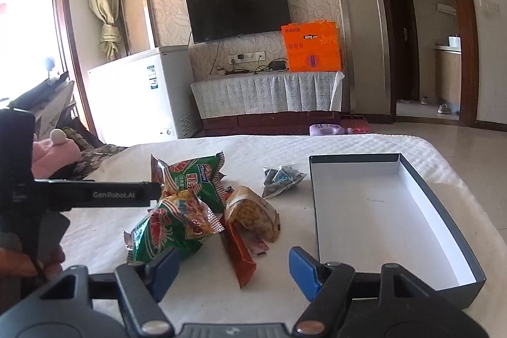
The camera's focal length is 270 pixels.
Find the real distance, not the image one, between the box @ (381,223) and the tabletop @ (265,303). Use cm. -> ~19.1 cm
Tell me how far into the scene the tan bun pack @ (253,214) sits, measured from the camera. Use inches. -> ~12.9 in
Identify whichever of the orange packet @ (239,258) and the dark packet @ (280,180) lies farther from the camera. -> The dark packet
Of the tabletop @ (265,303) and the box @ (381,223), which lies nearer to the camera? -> The tabletop
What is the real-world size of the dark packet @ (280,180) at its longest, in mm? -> ~67 mm
